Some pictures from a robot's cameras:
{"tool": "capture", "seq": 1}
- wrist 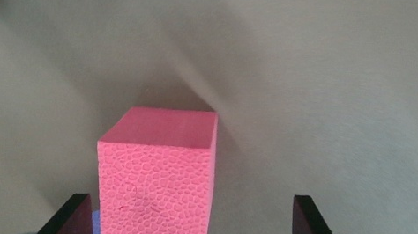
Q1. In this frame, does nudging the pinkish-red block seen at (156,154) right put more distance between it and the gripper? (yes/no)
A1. no

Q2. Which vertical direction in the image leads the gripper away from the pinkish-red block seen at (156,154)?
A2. down

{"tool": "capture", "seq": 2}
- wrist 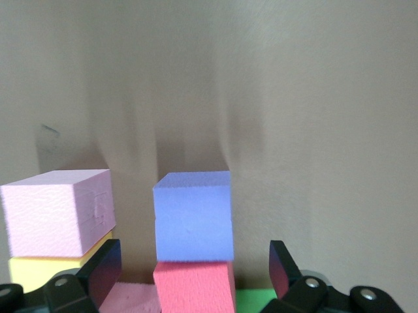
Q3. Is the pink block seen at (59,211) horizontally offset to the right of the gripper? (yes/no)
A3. no

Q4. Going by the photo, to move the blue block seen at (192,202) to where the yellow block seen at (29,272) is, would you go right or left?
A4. left

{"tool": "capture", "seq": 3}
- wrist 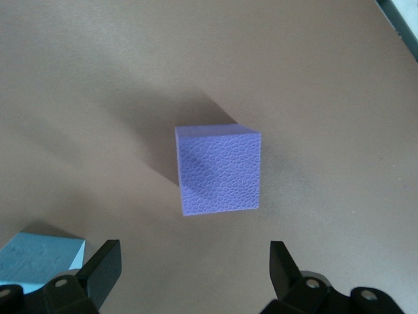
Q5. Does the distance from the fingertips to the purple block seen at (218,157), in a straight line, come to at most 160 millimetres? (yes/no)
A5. yes

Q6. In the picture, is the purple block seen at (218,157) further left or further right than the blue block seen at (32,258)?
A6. right

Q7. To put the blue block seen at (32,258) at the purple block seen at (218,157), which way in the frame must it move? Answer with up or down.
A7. up

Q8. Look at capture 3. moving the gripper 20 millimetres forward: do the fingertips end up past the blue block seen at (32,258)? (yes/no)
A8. no

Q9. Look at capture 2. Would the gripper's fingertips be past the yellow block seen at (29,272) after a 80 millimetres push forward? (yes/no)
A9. yes

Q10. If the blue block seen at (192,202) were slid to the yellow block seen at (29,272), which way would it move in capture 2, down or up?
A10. down

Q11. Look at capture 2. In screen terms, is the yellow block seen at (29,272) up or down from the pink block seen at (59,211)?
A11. down

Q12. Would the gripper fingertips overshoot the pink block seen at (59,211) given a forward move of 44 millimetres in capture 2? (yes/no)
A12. yes

